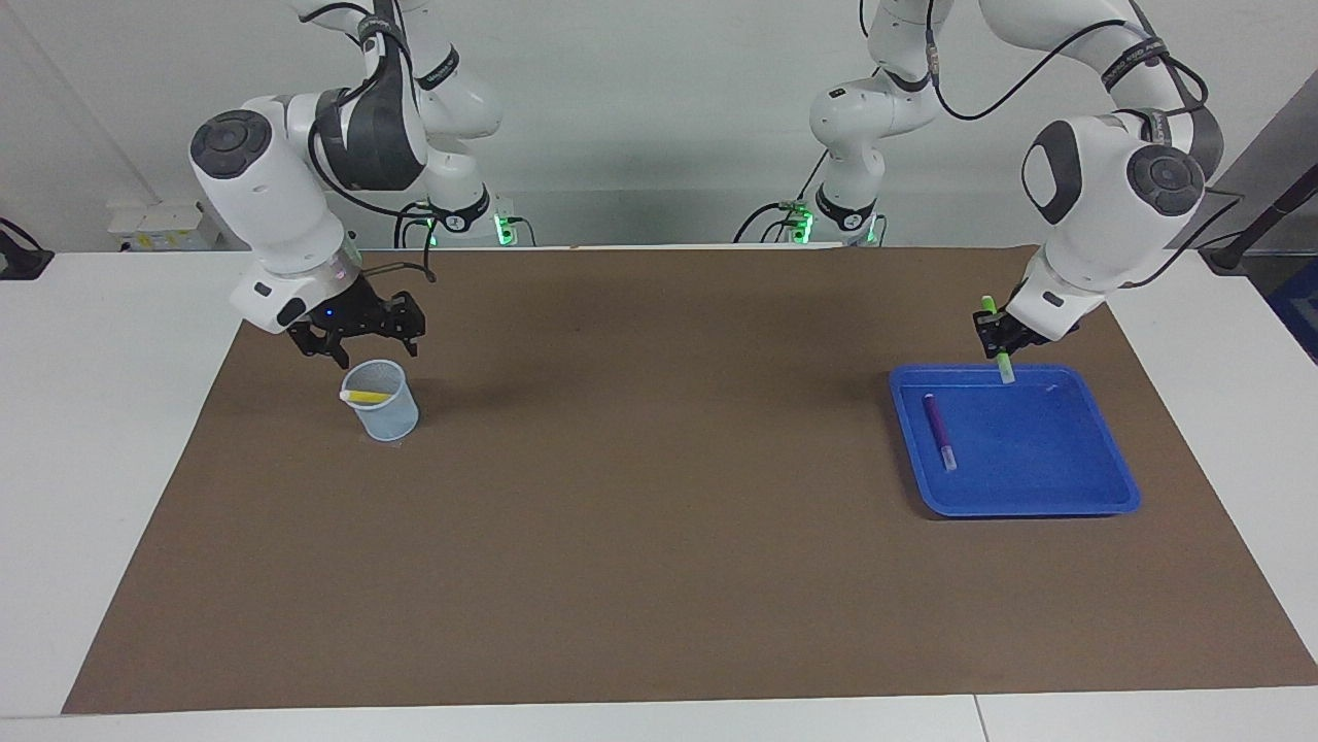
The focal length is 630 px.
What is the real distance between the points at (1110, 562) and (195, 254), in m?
1.636
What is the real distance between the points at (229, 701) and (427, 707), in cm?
24.7
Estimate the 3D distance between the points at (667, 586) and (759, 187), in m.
1.385
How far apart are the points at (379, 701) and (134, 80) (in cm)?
166.0
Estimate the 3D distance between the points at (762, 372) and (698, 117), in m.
0.944
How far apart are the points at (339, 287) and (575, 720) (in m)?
0.574
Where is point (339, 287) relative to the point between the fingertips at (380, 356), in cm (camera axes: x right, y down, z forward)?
3.1, -6.8, -16.8
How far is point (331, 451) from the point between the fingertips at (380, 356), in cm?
24.8
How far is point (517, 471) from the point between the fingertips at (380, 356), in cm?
26.5
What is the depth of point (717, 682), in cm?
79.4
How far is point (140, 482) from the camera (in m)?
0.939
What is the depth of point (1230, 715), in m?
0.790
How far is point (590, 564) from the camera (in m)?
0.884
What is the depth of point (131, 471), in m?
0.948
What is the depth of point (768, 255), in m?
1.243
